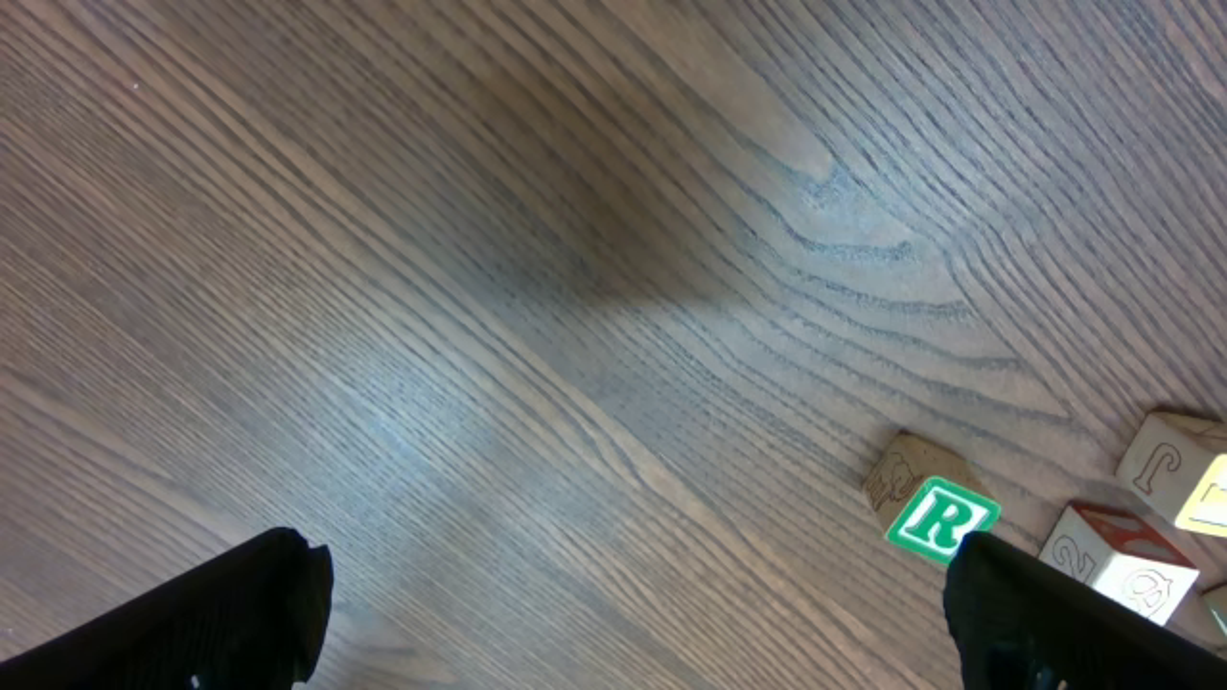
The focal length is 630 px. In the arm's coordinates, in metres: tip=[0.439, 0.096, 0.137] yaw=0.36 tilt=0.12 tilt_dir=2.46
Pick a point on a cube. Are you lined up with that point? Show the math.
Cube: at (1105, 547)
Spot straight below the gripper: (639, 304)
Gap right in the picture ≈ 0.171 m
Gap up in the picture ≈ -0.078 m
Picture right, in the arm's axes = (cos(yaw), sin(yaw)) = (cos(0.36), sin(0.36)) = (0.936, 0.352)
Picture up, in the arm's axes = (-sin(yaw), cos(yaw)) = (-0.352, 0.936)
Move = gap right * picture right + gap up * picture up = 0.171 * (0.936, 0.352) + (-0.078) * (-0.352, 0.936) = (0.188, -0.013) m
Goal = tip + move = (0.439, 0.096) + (0.188, -0.013) = (0.627, 0.083) m
Length of the move = sqrt(0.188^2 + (-0.013)^2) = 0.188 m
Lined up (within 0.02 m)? 0.188 >= 0.02, so no
